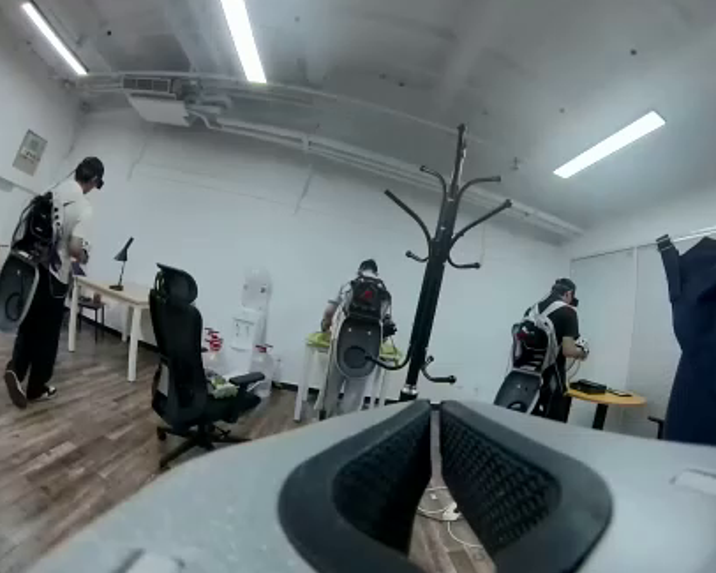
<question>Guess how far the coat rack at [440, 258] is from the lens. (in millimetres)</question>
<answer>731 millimetres</answer>
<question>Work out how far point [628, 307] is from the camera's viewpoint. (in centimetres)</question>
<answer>202.8 centimetres</answer>
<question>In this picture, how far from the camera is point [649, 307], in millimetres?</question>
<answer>1745 millimetres</answer>
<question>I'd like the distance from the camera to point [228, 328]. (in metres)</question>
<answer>3.271 metres</answer>
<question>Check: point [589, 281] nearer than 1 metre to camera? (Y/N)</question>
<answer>N</answer>
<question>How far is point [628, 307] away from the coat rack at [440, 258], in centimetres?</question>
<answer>309.1 centimetres</answer>
